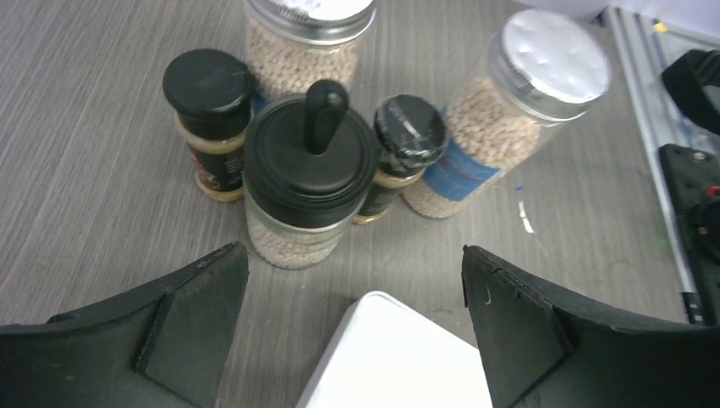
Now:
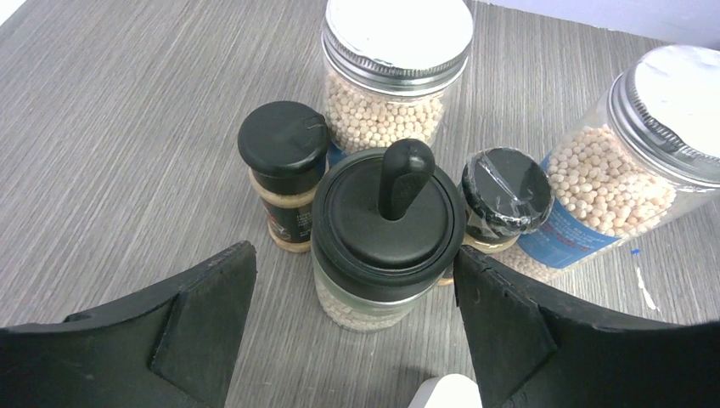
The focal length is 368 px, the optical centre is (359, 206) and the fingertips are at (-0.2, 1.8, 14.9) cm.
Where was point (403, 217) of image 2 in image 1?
[326, 152]
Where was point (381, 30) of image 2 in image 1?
out of view
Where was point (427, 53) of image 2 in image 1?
[340, 4]
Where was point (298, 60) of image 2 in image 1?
[213, 12]
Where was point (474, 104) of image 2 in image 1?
[387, 61]
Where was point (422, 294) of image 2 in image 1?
[346, 223]
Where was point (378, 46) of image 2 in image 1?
out of view
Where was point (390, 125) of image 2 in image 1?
[309, 73]
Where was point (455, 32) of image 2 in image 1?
out of view
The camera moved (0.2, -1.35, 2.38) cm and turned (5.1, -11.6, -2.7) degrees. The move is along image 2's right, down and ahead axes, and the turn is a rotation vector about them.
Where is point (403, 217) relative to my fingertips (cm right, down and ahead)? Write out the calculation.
Match in image 1: (326, 152)
Lens distortion: small
Corrected for the turn = (326, 152) rotated by (-5.1, 11.6, 2.7) degrees = (403, 185)
Shift in y = 185 - 217 = -32 px
Pixels from centre = 185 - 206 = -21 px
Depth = (focal length * move down - pixels from centre * move ahead) / shift = (368 * (-1.35) - (-21) * 2.38) / (-32) = (-496.8 - (-49.98)) / (-32) = -446.82 / (-32) = 14.0 cm
Right of the camera = (x - centre x) * depth / focal length = (403 - 359) * 14.0 / 368 = 1.7 cm
Down from the camera = (y - centre y) * depth / focal length = (217 - 206) * 14.0 / 368 = 0.4 cm
From the fingertips = (right, down, depth) - fingertips = (1.7, 0.4, 14.0) - (-0.2, 1.8, 14.9) = (1.9, -1.4, -0.9) cm
Would the fingertips close on that exact spot? maybe
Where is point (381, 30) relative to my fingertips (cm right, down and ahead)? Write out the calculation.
Match in image 1: out of view, so can't triangulate
Estimated depth: about 13.3 cm
Right of the camera = (x - centre x) * depth / focal length = (381 - 359) * 13.3 / 368 = 0.8 cm
Down from the camera = (y - centre y) * depth / focal length = (30 - 206) * 13.3 / 368 = -6.4 cm
From the fingertips = (right, down, depth) - fingertips = (0.8, -6.4, 13.3) - (-0.2, 1.8, 14.9) = (1.0, -8.2, -1.6) cm
Would the fingertips close on that exact spot? no
